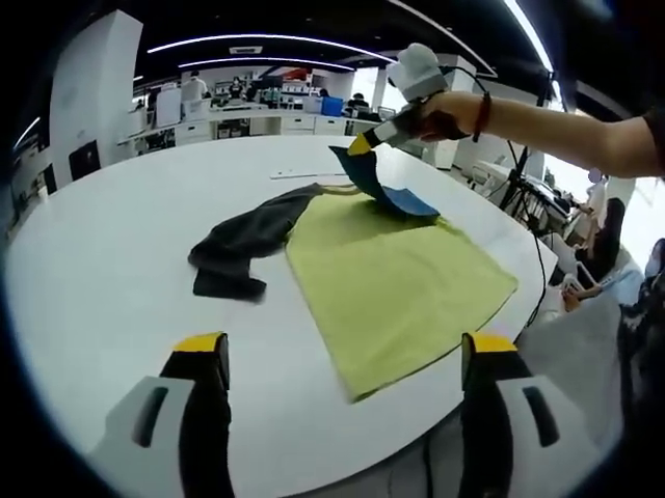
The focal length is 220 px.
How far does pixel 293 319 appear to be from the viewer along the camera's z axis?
0.229 metres

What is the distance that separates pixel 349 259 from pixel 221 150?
742mm

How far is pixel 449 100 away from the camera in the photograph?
0.198 m

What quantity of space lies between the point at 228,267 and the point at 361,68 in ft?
23.035

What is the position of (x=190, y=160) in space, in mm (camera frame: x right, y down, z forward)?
(-560, -317, 626)

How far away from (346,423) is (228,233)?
0.279 metres

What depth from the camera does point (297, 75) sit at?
4.671m

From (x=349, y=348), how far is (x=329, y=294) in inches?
2.93

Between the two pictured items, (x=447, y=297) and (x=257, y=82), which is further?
(x=257, y=82)

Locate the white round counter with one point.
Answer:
(104, 280)

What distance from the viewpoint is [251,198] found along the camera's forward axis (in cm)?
42.8

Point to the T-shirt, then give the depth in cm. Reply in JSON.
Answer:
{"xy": [395, 275], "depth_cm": 29.9}

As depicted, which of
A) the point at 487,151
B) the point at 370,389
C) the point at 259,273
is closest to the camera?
the point at 370,389

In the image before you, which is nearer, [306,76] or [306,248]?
[306,248]

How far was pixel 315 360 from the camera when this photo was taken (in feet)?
0.635

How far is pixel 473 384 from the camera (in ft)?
0.220

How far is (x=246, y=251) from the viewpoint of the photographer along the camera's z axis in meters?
0.288

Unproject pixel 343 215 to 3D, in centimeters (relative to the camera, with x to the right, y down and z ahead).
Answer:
(0.2, -5.7, 40.5)

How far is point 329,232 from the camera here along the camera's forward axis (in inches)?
13.97
